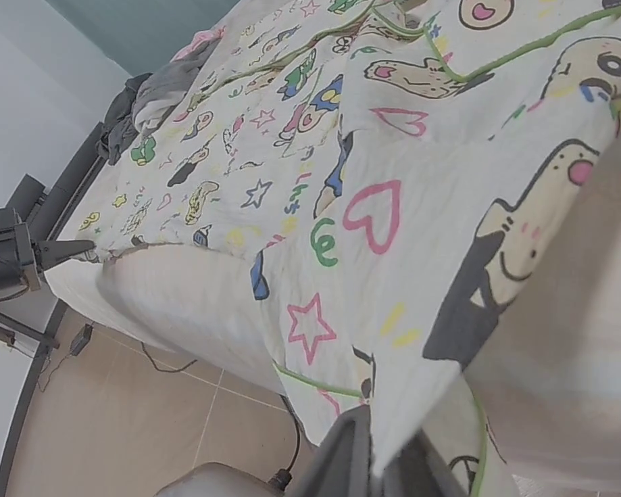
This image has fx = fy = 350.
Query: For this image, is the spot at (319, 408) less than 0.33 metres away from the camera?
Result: yep
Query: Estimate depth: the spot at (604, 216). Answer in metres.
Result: approx. 0.075 metres
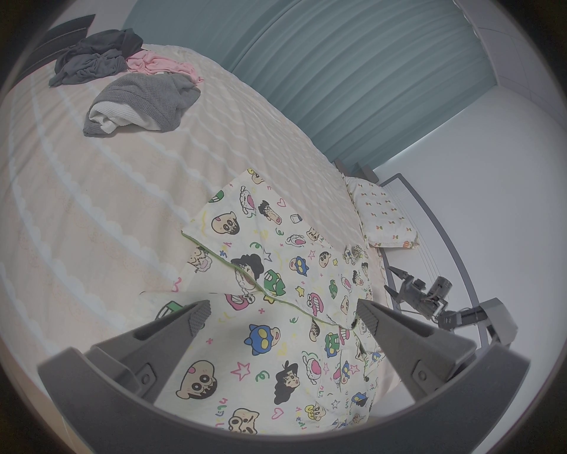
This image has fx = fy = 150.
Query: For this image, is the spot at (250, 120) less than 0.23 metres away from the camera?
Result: nope
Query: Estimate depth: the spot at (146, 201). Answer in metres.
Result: approx. 0.158 metres
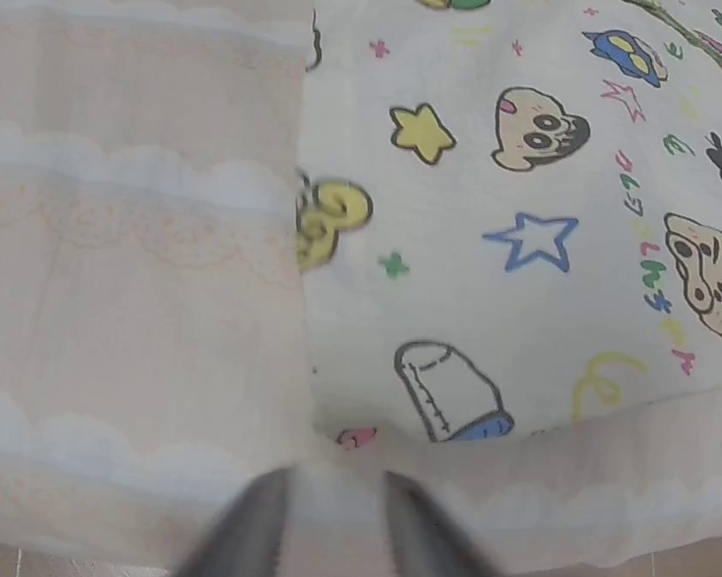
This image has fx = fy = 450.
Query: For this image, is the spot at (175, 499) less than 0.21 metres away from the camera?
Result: yep
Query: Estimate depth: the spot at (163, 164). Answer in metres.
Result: approx. 0.118 metres
